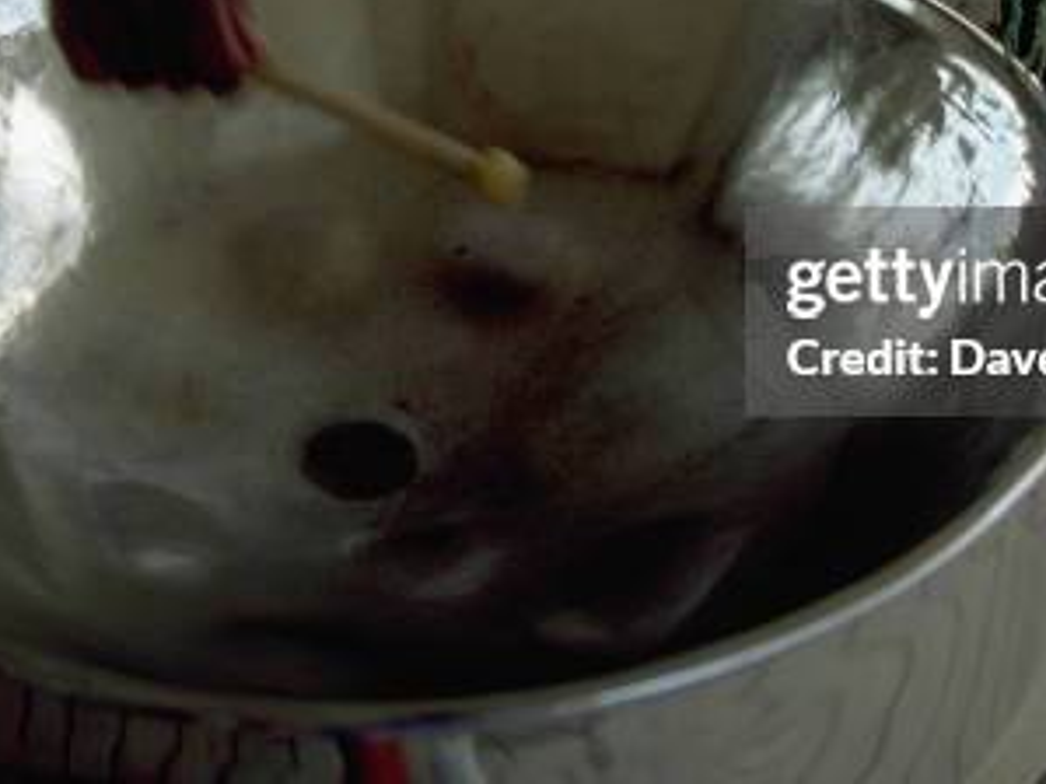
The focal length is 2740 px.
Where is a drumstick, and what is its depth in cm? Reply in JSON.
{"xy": [407, 134], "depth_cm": 113.5}
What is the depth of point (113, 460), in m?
1.16
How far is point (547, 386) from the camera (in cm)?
121.2
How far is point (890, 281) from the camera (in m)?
1.17
